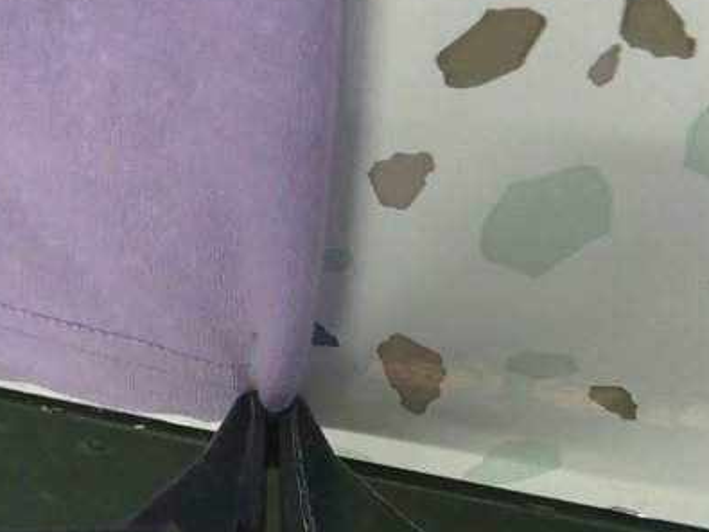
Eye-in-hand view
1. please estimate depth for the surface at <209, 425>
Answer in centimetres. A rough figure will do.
16
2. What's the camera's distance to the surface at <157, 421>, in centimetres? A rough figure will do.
16
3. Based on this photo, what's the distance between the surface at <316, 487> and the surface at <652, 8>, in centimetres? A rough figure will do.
7
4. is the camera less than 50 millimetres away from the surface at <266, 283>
no
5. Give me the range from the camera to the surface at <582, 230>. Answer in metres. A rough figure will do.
0.11
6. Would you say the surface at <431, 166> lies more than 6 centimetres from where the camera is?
yes
